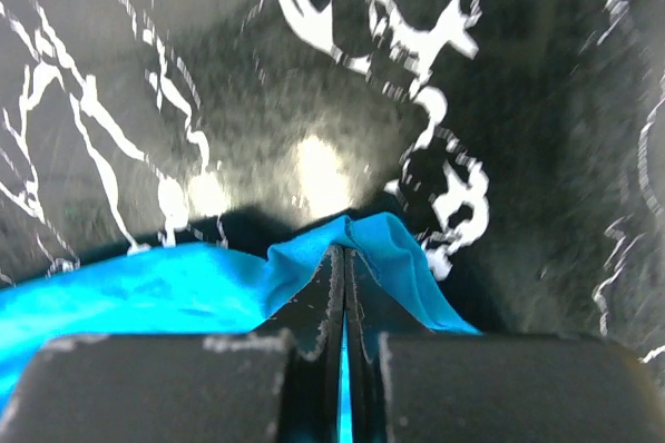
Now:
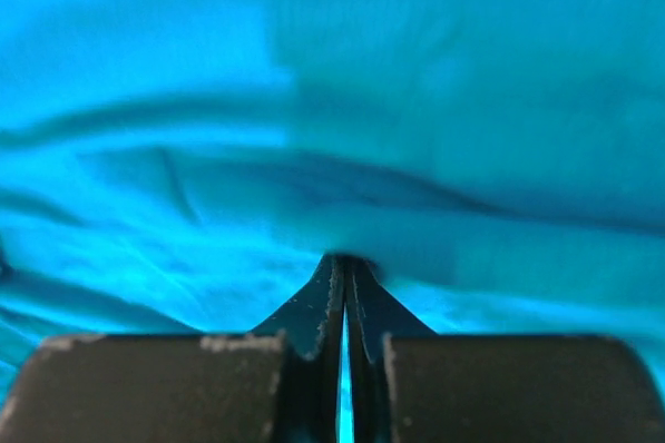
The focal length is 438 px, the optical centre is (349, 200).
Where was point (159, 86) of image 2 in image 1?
out of view
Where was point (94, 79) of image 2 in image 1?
out of view
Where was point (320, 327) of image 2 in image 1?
on the gripper
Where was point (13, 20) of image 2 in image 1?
out of view
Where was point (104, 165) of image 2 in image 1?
out of view
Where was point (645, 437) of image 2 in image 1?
on the gripper
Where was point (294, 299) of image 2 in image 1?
on the gripper
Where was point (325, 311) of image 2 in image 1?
on the gripper
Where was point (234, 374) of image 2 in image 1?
on the gripper
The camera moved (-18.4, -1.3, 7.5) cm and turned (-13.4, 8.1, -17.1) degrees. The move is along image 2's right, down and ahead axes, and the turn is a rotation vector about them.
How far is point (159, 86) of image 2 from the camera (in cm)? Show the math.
Same point in image 1: out of view, so can't triangulate
Estimated depth: about 13.4 cm
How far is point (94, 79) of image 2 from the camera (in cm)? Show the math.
Same point in image 1: out of view, so can't triangulate
Estimated depth: about 13.8 cm
